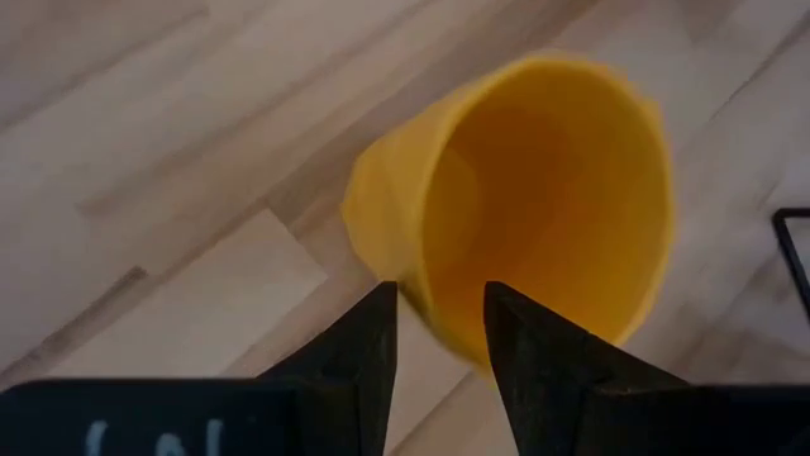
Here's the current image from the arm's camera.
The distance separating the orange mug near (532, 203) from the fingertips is 7.7cm.
